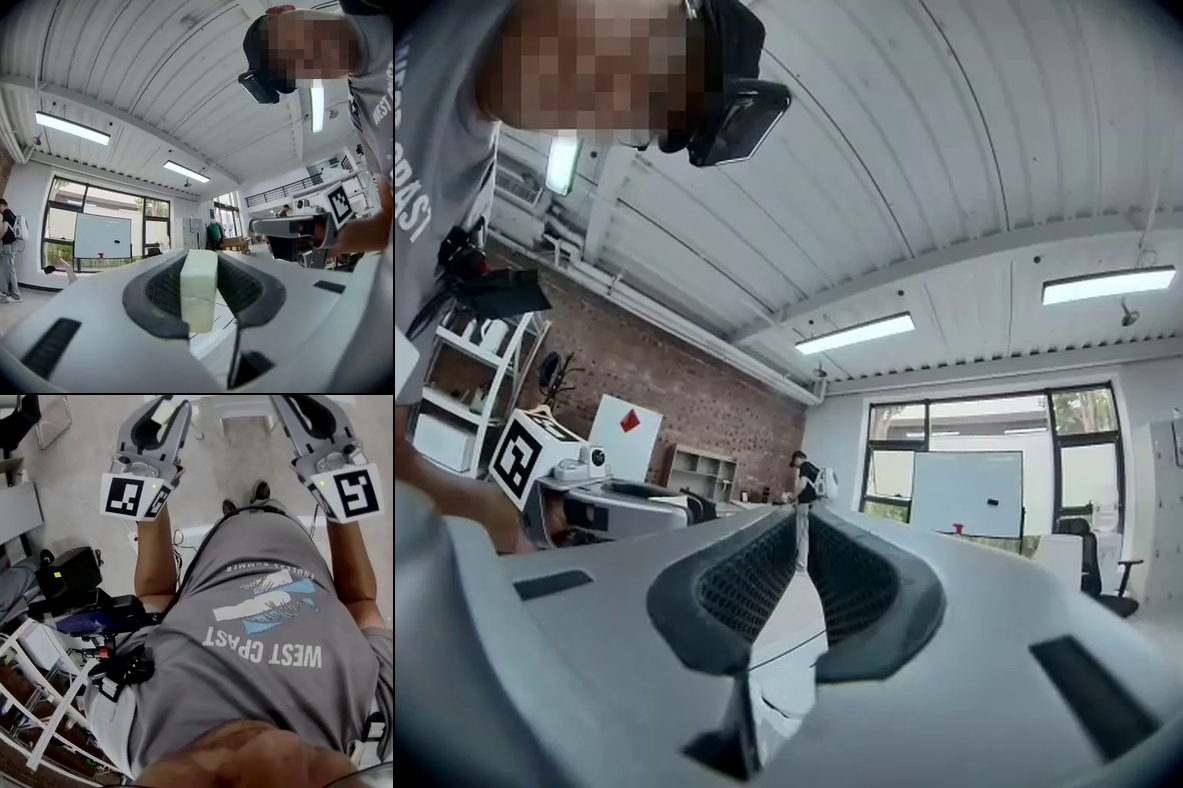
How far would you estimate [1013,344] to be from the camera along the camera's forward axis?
1.998 m

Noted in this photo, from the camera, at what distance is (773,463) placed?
3.635 m

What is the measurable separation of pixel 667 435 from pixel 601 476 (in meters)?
2.613

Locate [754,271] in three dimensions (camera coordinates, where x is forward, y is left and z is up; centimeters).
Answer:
(200.1, 32.5, 113.0)

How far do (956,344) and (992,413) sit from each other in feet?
3.969

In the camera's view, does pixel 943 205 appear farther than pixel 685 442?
No

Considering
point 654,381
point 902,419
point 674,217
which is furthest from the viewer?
point 902,419

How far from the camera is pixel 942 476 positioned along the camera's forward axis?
7.274ft

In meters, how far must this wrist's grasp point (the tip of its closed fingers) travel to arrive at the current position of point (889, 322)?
1.947

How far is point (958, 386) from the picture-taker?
8.822ft

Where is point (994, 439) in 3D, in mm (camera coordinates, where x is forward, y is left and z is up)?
(2438, -2708, -604)

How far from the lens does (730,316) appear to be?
8.979 feet

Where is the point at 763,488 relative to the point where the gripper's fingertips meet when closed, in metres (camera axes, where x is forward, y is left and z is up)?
(3.325, 0.392, -1.402)

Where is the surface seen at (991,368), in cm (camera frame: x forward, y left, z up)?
(235.5, -253.7, 32.1)

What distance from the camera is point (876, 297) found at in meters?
1.997

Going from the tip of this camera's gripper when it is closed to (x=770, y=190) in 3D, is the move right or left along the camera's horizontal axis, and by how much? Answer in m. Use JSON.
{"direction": "left", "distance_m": 0.124}

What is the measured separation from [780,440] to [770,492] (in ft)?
2.728

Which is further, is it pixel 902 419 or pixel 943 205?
pixel 902 419

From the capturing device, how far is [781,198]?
1.300 meters

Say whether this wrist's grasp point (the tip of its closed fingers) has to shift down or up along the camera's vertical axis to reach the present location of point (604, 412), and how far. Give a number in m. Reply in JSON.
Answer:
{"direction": "down", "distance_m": 0.084}

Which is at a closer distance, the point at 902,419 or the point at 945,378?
the point at 945,378

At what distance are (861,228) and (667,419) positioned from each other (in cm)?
264.1

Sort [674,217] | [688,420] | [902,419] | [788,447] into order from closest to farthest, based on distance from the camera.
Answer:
[674,217] < [688,420] < [902,419] < [788,447]

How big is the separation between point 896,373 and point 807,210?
2597mm

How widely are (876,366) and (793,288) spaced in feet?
5.664

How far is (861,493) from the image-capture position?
3.296 meters

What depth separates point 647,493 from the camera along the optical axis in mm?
208
